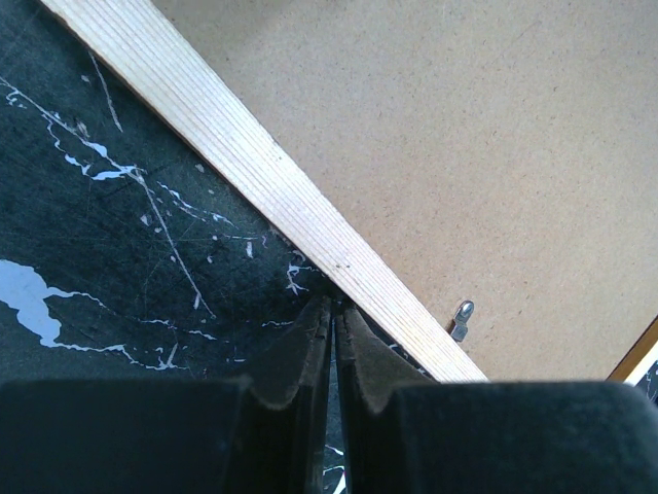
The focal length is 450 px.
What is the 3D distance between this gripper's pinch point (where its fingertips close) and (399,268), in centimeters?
2.6

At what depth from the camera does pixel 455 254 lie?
6.24 inches

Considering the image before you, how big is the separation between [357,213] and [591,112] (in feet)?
0.343

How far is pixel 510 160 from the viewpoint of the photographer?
0.155 meters

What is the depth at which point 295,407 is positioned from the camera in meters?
0.063

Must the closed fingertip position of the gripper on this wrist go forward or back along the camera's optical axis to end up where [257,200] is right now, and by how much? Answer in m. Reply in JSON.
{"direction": "back", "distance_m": 0.028}

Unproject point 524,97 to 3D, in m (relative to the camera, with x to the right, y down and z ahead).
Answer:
(0.066, -0.051, 0.149)

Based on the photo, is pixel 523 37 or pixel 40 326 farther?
pixel 523 37

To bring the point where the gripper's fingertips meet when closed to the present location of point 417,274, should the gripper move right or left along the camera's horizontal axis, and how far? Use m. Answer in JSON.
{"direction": "right", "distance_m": 0.030}

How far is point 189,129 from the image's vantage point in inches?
4.24

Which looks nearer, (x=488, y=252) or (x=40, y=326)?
(x=40, y=326)

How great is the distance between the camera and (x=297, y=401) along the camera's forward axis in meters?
0.067

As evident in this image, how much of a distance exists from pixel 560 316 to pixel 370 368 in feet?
0.498

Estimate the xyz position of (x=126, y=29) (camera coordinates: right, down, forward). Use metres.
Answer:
(-0.044, -0.048, 0.098)

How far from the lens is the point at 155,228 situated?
11.8cm

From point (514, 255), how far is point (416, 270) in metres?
0.048

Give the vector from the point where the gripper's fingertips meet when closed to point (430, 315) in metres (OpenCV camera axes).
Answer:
(0.036, 0.006, 0.012)

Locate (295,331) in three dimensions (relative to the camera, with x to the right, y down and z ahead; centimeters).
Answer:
(-0.8, 2.1, 10.9)

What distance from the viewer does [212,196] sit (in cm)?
12.2

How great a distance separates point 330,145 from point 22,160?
0.074 metres

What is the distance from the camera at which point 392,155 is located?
0.438ft

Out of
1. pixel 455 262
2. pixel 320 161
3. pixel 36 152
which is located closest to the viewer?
pixel 36 152

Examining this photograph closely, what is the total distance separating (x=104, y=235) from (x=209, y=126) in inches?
1.52

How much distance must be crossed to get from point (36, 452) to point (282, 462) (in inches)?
1.15

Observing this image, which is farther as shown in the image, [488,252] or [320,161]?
[488,252]

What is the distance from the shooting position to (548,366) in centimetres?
20.9

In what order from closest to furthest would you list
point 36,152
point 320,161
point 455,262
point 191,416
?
1. point 191,416
2. point 36,152
3. point 320,161
4. point 455,262
